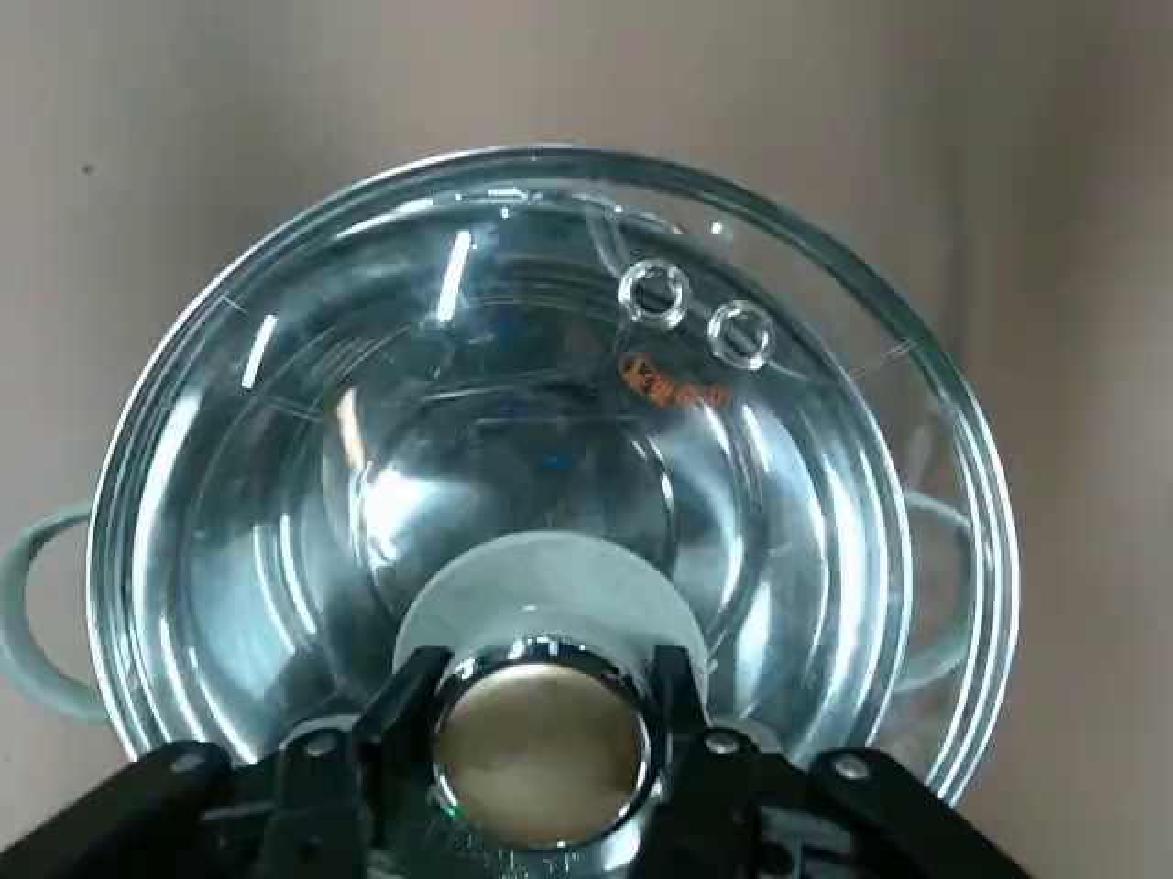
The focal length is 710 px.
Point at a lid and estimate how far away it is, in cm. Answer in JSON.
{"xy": [486, 347], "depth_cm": 24.3}
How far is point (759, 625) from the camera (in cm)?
24.2
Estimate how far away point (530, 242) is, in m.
0.211
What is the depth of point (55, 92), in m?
0.293
